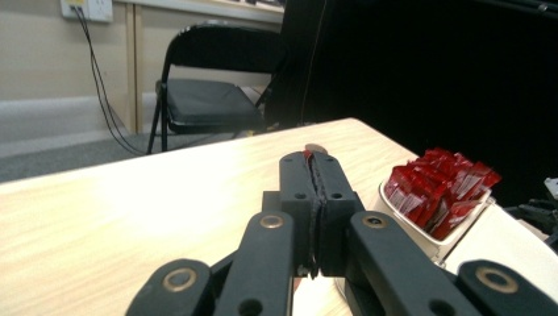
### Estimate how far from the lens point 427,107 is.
1.302 m, roughly.

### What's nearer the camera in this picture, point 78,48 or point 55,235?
Pretty sure it's point 55,235.

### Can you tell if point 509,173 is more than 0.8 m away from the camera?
yes

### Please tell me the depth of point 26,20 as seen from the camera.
1.018 m or so.

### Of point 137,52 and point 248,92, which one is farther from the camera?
Farther: point 248,92

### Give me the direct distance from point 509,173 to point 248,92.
They're about 1.429 m apart.

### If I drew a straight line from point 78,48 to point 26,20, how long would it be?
My estimate is 0.169 m.

